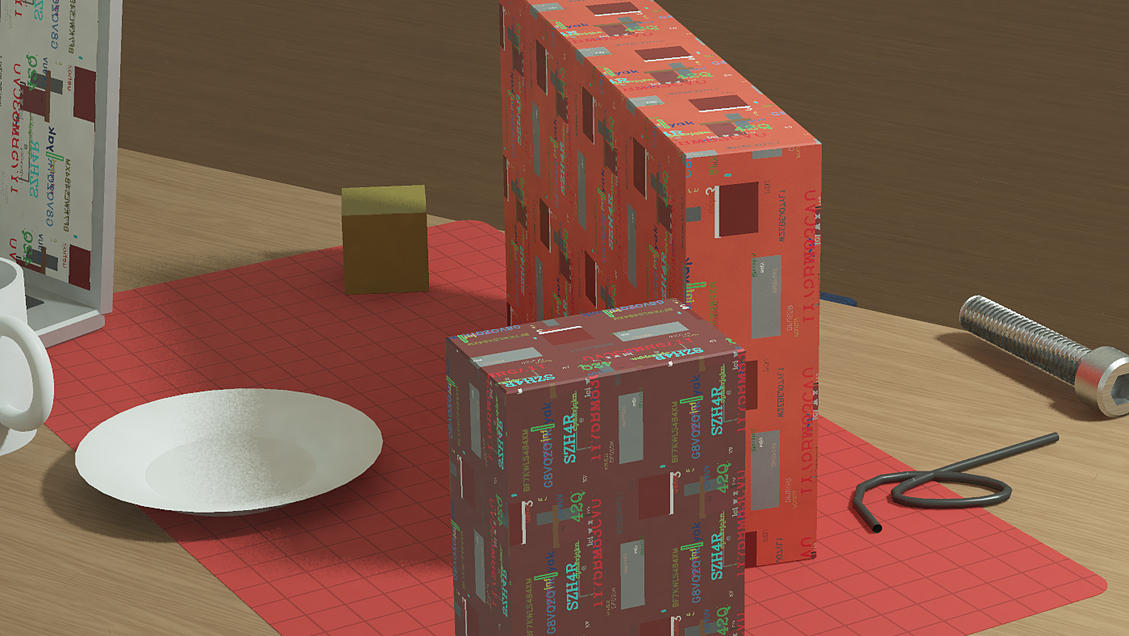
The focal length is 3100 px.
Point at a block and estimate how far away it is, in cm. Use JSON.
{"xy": [385, 240], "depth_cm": 166.9}
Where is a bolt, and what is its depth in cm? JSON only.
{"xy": [1054, 354], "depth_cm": 152.9}
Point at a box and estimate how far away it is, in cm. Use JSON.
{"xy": [670, 215], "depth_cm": 131.0}
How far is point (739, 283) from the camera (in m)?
1.307
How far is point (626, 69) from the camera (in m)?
1.396
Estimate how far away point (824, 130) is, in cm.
417.1
